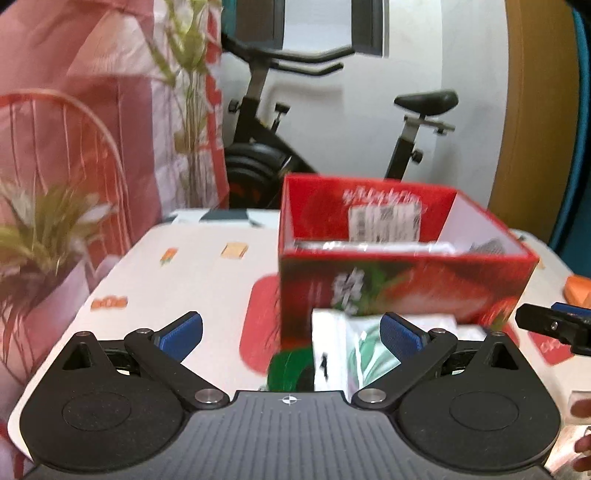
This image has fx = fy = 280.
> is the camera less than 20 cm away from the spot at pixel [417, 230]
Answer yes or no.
No
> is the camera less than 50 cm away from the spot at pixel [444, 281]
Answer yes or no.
Yes
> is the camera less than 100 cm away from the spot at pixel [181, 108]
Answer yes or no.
Yes
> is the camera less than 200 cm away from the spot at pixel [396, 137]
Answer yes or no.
Yes
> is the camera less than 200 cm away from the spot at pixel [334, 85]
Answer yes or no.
Yes
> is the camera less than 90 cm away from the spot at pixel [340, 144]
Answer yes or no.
No
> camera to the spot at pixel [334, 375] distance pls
~20.5 cm
